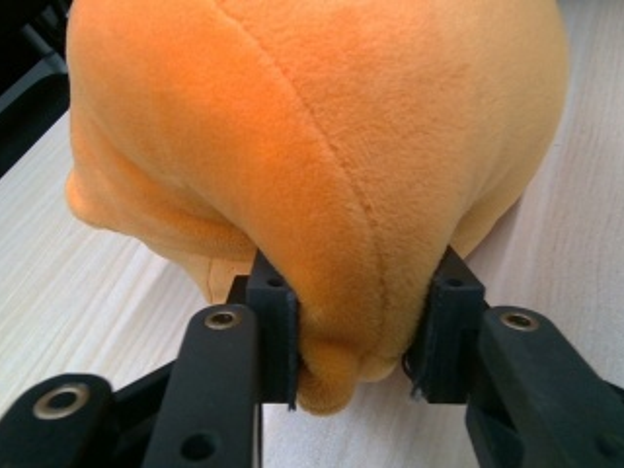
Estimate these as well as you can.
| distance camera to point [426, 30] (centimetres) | 8.0 |
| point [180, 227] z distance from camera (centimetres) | 9.8 |
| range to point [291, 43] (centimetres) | 6.7 |
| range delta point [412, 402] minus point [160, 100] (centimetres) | 4.1 |
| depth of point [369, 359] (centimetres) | 8.6 |
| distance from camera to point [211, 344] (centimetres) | 6.6 |
